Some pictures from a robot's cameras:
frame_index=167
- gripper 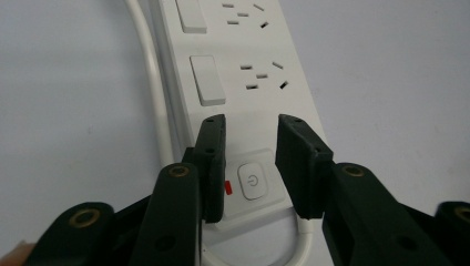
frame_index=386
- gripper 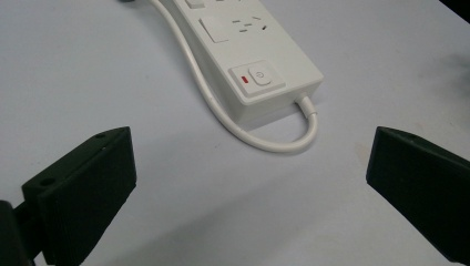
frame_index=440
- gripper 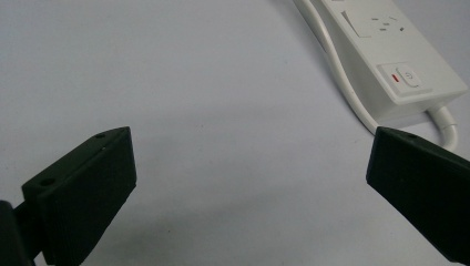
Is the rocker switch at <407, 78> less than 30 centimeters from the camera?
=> Yes
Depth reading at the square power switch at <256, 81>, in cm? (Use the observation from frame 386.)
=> That's 17.7 centimeters.
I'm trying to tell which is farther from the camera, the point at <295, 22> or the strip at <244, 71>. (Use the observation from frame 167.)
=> The farther one is the point at <295, 22>.
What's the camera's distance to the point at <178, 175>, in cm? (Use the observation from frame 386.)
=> That's 15.5 centimeters.
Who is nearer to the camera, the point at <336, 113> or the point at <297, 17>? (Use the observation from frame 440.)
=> Pretty sure it's the point at <336, 113>.
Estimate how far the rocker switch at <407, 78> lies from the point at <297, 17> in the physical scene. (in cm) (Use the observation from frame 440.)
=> Close to 10.9 centimeters.
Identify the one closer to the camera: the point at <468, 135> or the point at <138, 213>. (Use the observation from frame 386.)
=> That would be the point at <138, 213>.
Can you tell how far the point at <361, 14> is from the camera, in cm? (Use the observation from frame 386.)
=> 33.2 centimeters from the camera.
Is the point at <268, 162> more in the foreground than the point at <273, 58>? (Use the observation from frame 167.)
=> Yes
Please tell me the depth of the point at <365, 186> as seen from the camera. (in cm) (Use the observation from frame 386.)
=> The camera is 18.5 centimeters from the point at <365, 186>.
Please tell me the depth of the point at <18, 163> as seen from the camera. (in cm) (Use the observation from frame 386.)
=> Its depth is about 13.6 centimeters.
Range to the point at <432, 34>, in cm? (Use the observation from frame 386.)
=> Roughly 36.0 centimeters.
